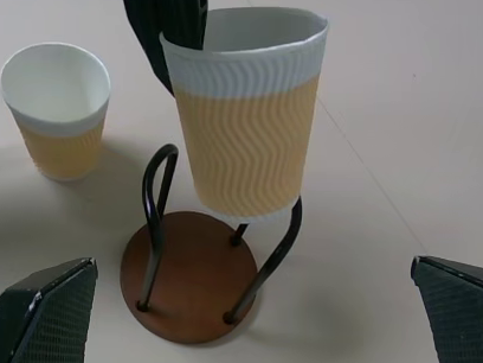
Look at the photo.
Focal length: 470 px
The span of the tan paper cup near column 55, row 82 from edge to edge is six centimetres.
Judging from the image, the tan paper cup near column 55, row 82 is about ten centimetres long.
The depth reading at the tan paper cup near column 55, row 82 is thirty-five centimetres.
